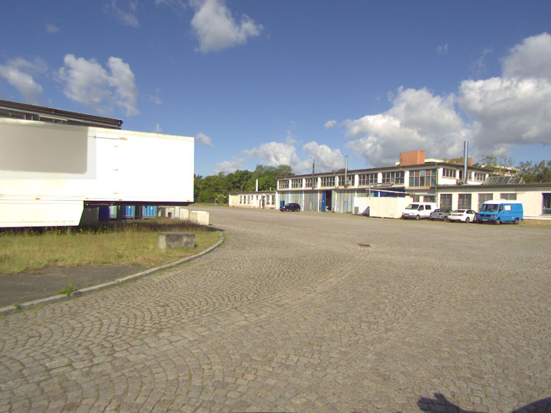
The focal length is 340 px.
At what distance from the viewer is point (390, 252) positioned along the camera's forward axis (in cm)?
1154

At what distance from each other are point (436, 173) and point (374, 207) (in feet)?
31.7

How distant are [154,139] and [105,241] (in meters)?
4.25

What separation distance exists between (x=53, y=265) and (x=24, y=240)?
3.39 meters

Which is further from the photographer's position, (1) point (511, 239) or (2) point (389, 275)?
(1) point (511, 239)

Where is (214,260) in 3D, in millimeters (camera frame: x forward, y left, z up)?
(8740, 1588, -1331)

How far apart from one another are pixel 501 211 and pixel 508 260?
30.1 metres

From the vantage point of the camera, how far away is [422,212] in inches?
1668

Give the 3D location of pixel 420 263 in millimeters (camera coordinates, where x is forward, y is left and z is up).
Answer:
(9169, -3861, -1472)

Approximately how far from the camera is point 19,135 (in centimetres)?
1235

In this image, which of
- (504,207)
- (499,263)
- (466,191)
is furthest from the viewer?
(466,191)

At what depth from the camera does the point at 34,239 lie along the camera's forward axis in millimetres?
9441

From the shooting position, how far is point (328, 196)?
228ft

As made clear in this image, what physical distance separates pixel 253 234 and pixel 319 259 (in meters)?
6.26

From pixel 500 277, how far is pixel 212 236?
9.17 meters

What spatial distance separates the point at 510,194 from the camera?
129 feet

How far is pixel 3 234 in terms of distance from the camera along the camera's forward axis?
383 inches

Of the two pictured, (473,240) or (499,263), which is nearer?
(499,263)

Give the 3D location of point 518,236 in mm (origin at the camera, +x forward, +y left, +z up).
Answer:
(19051, -13286, -1577)

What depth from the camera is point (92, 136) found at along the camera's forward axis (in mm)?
11464

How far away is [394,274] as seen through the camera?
765cm

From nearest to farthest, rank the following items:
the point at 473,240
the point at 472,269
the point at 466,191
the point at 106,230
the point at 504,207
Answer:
the point at 472,269
the point at 106,230
the point at 473,240
the point at 504,207
the point at 466,191
